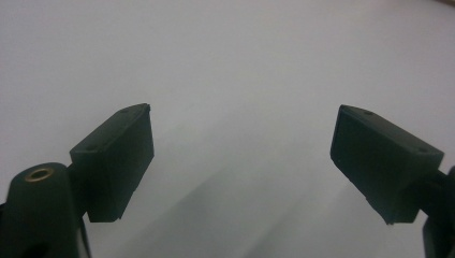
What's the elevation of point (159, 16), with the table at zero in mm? 0
